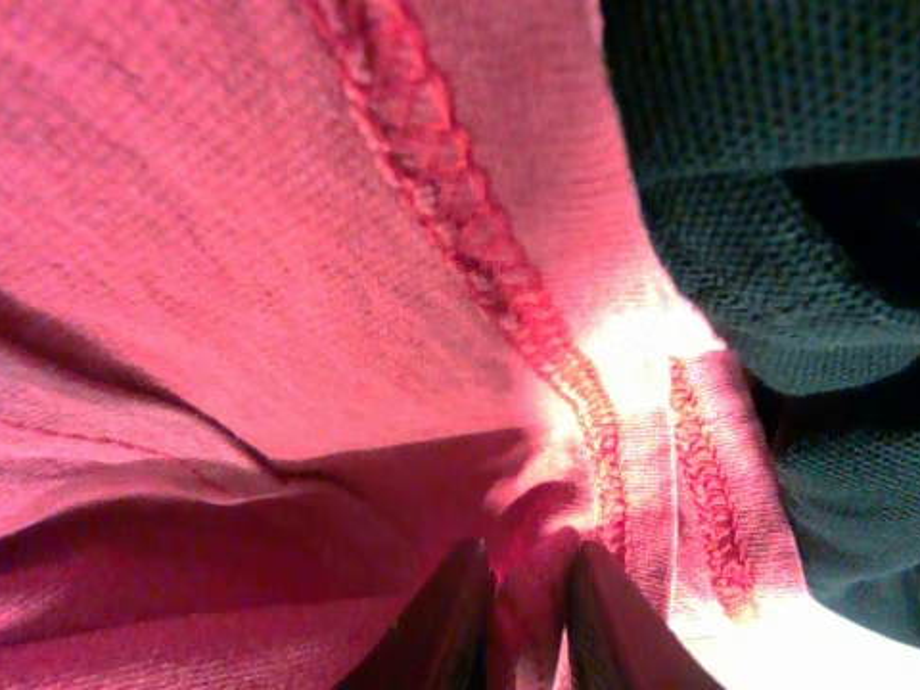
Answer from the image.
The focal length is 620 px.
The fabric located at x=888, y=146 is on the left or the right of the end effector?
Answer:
Right.
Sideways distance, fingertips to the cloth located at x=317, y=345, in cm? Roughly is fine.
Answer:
Left 2 cm.
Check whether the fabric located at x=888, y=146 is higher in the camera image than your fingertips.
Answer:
Yes.
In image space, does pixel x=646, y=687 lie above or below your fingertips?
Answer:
Below.
